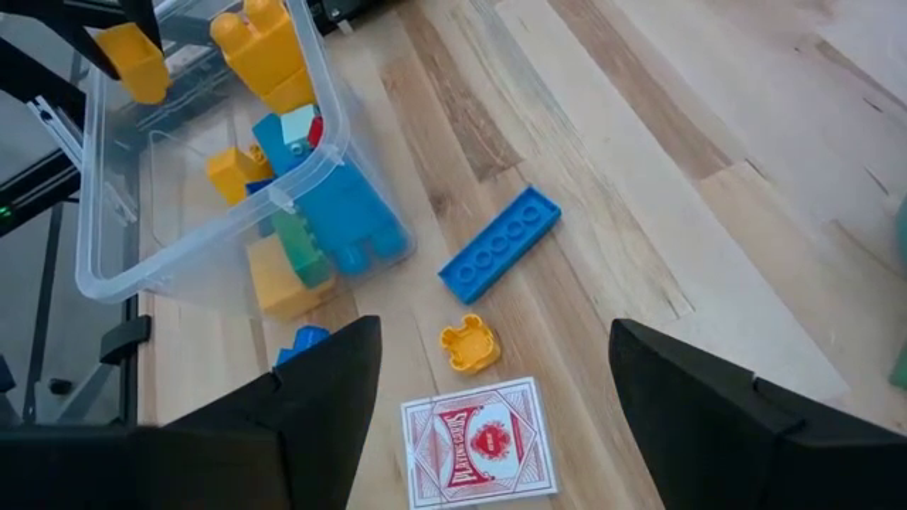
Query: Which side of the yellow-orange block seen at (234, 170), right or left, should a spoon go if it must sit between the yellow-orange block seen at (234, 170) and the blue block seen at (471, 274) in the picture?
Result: right
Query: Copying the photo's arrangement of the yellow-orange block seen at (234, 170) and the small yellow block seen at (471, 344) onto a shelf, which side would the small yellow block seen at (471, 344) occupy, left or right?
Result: right
